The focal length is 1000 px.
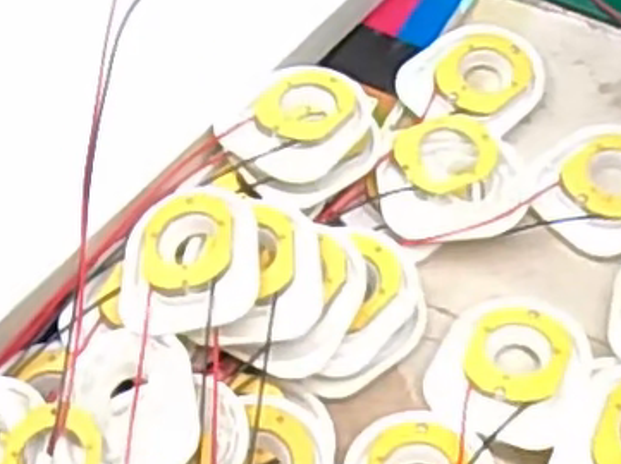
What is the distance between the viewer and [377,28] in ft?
1.457

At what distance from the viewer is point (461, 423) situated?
0.338 metres

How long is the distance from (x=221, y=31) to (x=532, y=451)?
0.202 m

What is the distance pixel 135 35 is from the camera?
1.325 feet

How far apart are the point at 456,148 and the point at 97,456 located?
17.9 cm

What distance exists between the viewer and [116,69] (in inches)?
15.51

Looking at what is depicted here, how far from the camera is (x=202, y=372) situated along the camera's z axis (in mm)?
325

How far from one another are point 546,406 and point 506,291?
0.177ft

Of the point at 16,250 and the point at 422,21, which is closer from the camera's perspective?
the point at 16,250

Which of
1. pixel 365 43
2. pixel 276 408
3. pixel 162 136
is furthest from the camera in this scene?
pixel 365 43

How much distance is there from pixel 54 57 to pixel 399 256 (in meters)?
0.159

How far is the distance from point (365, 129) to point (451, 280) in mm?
66

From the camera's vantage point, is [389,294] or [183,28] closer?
[389,294]

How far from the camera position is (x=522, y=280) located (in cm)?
38.5

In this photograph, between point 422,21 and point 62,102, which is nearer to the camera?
point 62,102

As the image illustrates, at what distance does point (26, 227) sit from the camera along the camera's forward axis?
0.355 metres

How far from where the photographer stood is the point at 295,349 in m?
0.332

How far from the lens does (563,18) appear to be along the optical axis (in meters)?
0.441

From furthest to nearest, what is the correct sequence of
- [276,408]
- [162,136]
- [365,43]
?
[365,43]
[162,136]
[276,408]

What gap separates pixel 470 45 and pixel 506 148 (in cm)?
5.6

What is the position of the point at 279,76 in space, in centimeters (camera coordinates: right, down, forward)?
(-1.2, -6.1, 39.2)

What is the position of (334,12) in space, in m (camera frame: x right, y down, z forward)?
(0.010, -0.092, 0.420)

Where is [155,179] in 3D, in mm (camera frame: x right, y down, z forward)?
(-57, -19, 368)
